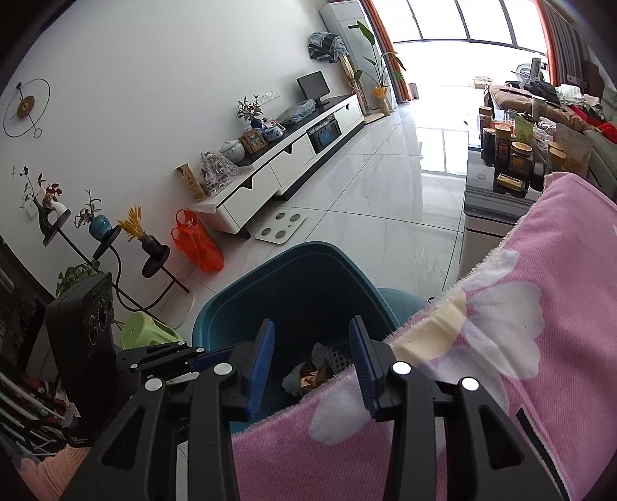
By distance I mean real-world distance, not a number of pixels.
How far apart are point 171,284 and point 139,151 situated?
2.970 ft

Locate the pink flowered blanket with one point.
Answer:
(540, 347)

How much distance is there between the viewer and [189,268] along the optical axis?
1.532 meters

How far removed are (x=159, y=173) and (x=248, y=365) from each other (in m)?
1.635

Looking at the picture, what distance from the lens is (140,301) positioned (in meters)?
1.290

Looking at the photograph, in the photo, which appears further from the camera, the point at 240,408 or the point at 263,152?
the point at 263,152

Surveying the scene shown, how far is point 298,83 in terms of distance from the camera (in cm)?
186.8

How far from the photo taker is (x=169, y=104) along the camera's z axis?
110.9 cm

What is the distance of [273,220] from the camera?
155.4 cm

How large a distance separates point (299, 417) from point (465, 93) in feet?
13.536

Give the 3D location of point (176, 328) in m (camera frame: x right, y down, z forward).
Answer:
(-0.802, 0.370, 1.227)

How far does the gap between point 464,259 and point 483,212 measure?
0.565ft

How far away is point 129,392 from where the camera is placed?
0.104 metres

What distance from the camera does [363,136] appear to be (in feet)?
6.826

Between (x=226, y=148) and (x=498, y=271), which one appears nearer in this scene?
(x=498, y=271)

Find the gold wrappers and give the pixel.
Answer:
(312,376)

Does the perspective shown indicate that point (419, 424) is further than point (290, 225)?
No

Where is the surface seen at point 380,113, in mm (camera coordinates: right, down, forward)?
(859, -1879, 2367)

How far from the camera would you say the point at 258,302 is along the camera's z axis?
0.299 meters
